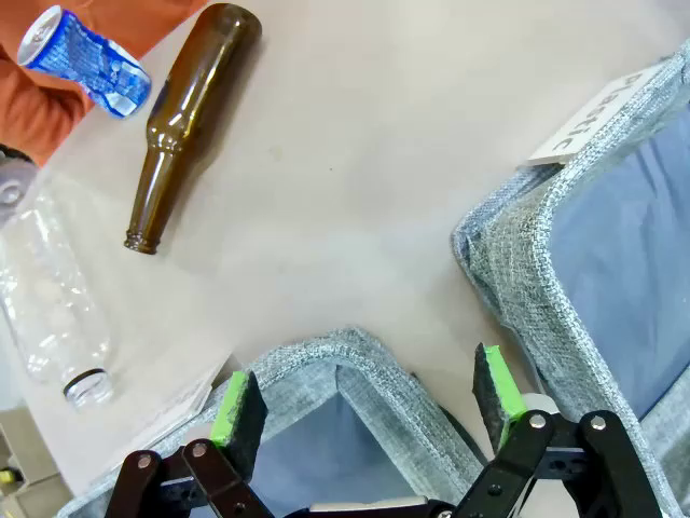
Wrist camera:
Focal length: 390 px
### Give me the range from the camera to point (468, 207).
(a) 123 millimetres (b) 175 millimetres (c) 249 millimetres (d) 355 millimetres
c

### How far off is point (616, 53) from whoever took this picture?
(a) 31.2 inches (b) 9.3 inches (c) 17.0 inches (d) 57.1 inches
b

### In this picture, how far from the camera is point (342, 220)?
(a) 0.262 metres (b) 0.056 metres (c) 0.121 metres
a

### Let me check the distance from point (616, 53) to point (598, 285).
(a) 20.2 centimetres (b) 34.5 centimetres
a

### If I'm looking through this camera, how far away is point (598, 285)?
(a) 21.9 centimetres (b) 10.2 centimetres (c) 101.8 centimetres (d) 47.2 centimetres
a

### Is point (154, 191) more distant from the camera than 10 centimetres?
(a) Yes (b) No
a

